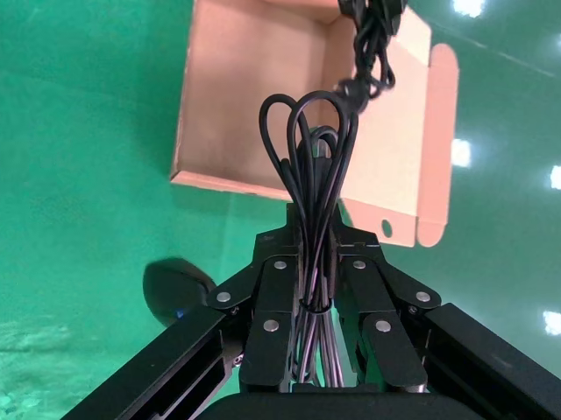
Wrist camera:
Looking at this photo, what's the depth of the spot at [509, 290]?
59.2 centimetres
Which lies at the greater depth: the spot at [550, 187] or the spot at [31, 321]?
the spot at [550, 187]
Is the spot at [218, 171] or is the spot at [531, 287] the farther one from the camera?
the spot at [531, 287]
